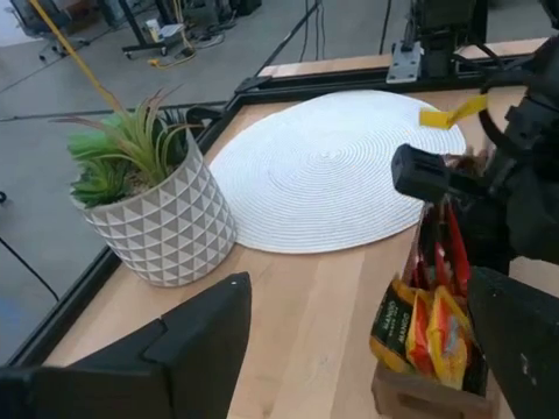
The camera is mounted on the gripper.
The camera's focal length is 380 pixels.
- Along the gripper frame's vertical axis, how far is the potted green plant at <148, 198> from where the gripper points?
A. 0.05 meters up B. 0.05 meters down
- B
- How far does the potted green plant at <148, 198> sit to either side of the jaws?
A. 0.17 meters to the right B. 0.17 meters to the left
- B
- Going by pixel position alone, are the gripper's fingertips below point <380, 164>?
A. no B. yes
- B
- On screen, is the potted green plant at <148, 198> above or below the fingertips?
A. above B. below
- A
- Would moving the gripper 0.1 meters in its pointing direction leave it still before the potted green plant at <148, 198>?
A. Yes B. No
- A
